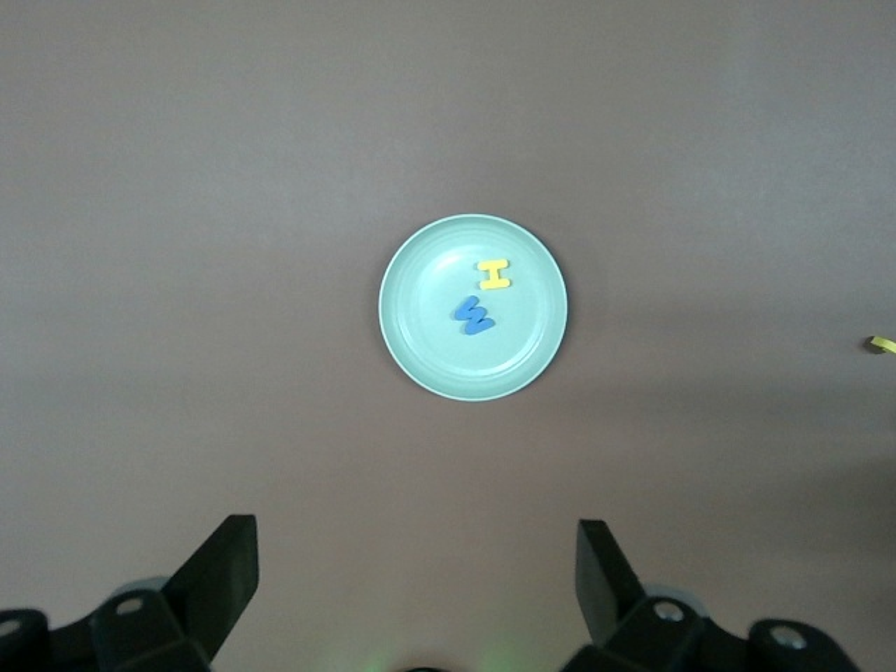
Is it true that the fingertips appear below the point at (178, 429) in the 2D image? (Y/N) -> Y
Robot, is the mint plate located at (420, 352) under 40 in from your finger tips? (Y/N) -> Y
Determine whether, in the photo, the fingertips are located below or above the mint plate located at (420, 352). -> below
